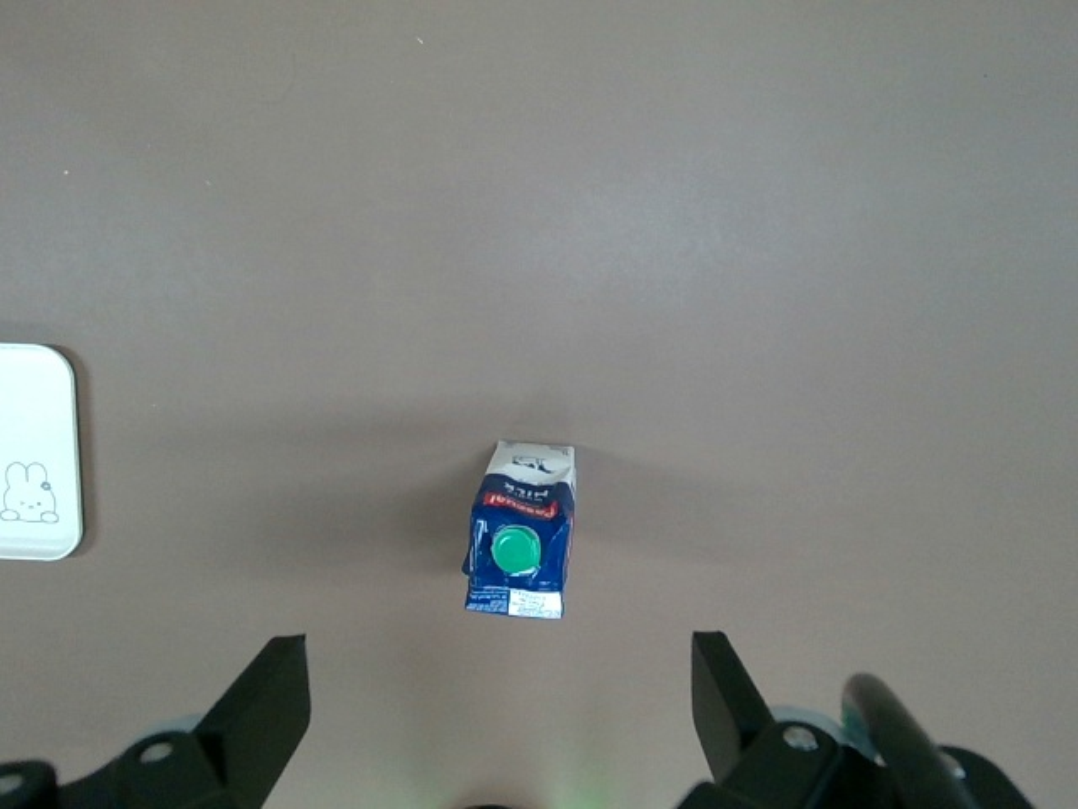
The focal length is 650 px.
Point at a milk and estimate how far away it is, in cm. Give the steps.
Position in the image: (522, 553)
Opposite edges: (472, 523), (570, 534)
Apparent span = √((570 - 472)² + (534 - 523)²) = 99 px
Real span ≈ 7.0 cm
Depth = focal length · real span / apparent span = 650 · 7.0 / 99 = 46.0 cm
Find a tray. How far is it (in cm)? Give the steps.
Position in the image: (34, 452)
Opposite edges: (42, 346), (42, 560)
Apparent span = 560 - 346 = 214 px
Real span ≈ 22.2 cm
Depth = focal length · real span / apparent span = 650 · 22.2 / 214 = 67.4 cm
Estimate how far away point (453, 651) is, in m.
0.675
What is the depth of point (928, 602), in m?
0.651
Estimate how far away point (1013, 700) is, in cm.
66.5
